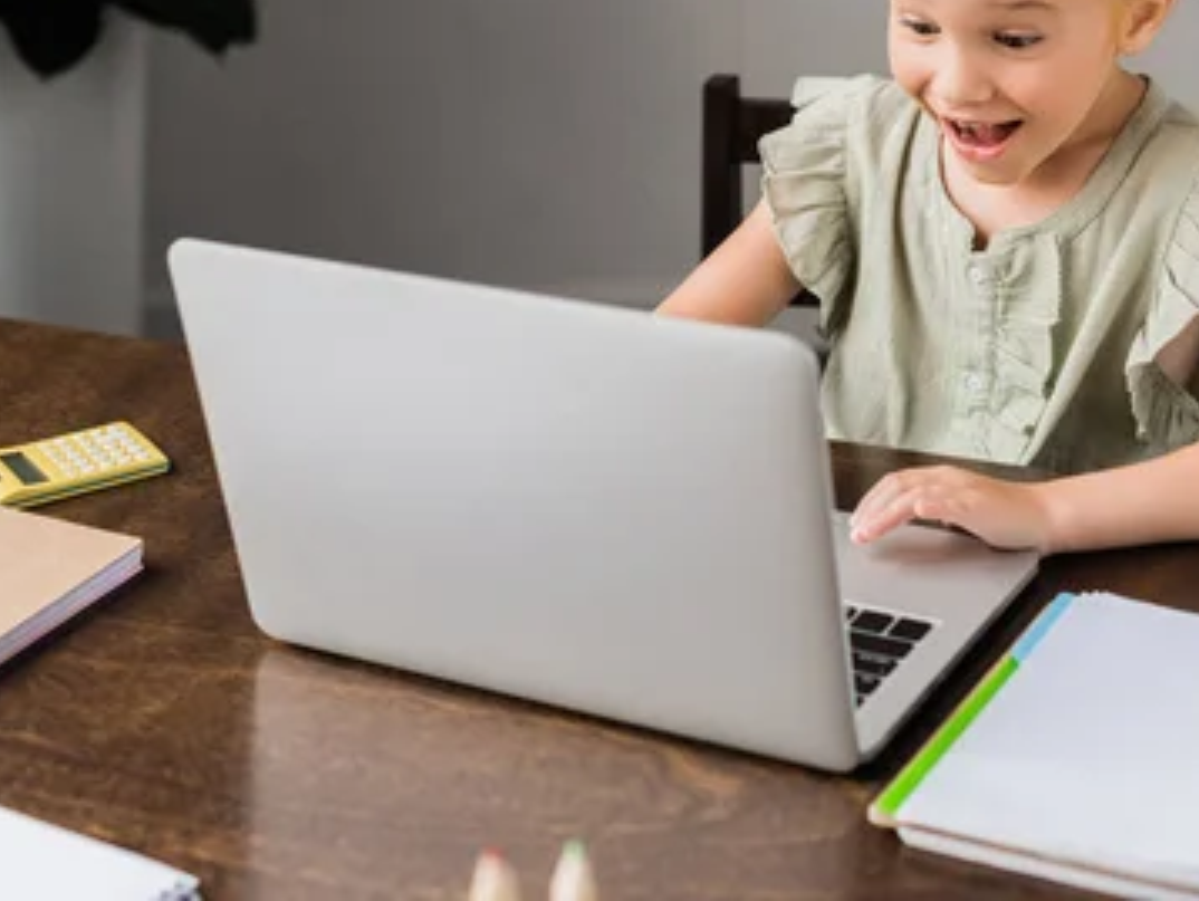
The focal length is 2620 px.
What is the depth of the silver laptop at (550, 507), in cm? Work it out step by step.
Edges: (191, 371), (1039, 567)
Actual size ~ 38.0 cm
Size in pixels = sqrt((1039 - 191)**2 + (567 - 371)**2) = 870 px
Depth = focal length * actual size / size in pixels = 2620 * 38.0 / 870 = 114.4 cm
